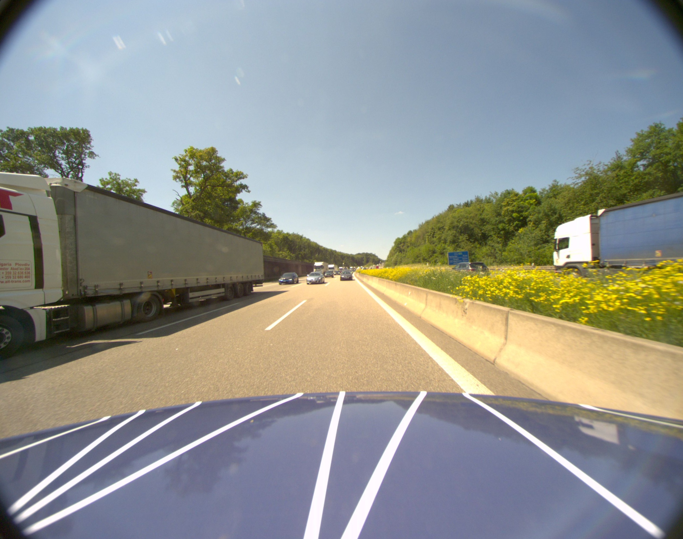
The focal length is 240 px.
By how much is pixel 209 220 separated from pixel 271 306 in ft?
113

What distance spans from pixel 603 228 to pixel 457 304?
13017mm

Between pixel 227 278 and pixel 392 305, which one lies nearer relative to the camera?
pixel 392 305

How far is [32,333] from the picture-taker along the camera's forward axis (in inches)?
210

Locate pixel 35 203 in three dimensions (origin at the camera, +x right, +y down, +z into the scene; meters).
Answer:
(-6.95, -1.57, 5.43)

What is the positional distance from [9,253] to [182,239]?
16.9 ft

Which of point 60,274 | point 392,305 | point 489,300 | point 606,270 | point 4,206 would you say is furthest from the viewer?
point 606,270

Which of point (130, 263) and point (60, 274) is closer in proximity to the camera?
point (60, 274)

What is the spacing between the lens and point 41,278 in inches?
210

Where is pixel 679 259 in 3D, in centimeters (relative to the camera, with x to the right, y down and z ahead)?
(1326, -48, 945)

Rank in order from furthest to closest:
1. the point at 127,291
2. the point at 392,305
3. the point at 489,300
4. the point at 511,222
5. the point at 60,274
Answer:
1. the point at 511,222
2. the point at 392,305
3. the point at 127,291
4. the point at 60,274
5. the point at 489,300

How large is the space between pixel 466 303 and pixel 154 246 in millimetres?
9935

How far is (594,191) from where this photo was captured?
33002 mm

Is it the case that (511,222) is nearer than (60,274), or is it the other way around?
(60,274)

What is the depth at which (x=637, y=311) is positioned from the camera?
2.29 metres

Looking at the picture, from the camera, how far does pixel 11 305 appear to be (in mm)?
4828

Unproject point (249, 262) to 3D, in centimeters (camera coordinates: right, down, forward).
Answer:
(-648, -68, 1665)

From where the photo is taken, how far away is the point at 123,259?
7.26 meters

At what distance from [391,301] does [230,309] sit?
7525 mm

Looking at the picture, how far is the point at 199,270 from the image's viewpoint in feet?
36.1

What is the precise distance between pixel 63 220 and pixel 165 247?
3074 millimetres

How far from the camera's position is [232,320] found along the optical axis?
338 inches

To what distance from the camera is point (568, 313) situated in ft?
10.00
